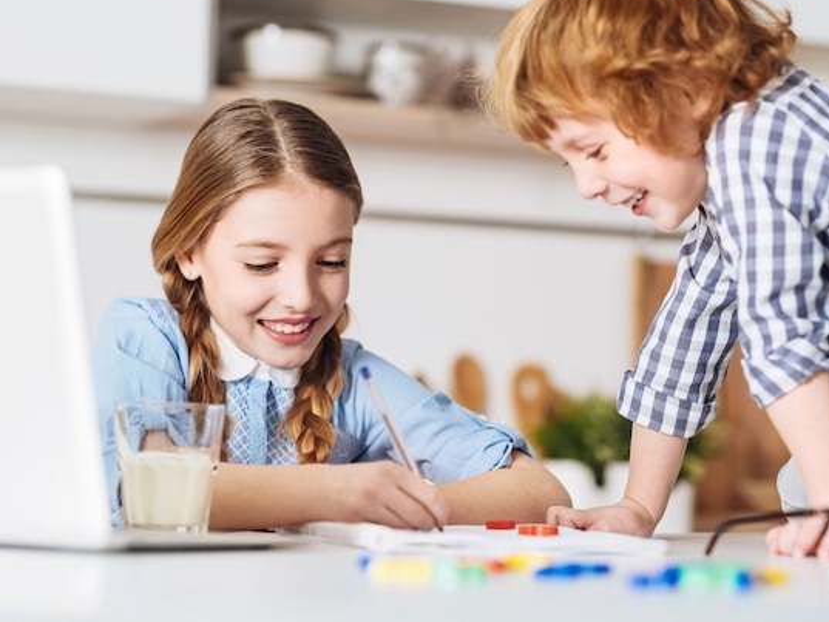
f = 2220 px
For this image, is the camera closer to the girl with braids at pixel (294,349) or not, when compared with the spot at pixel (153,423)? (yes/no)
no
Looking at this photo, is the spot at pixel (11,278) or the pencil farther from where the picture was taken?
pencil
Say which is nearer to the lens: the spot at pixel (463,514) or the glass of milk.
glass of milk
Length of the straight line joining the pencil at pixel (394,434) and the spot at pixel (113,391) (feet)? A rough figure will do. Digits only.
1
